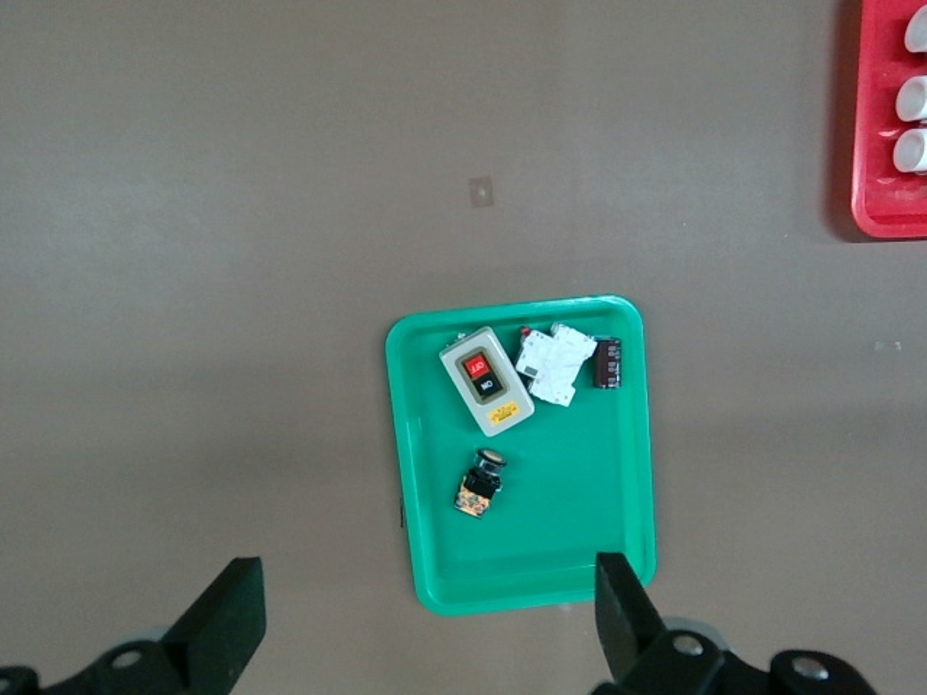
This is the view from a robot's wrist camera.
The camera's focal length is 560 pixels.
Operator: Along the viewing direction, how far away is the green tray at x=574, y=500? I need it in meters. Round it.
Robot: roughly 0.62 m
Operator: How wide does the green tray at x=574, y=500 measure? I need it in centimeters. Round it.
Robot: roughly 26 cm
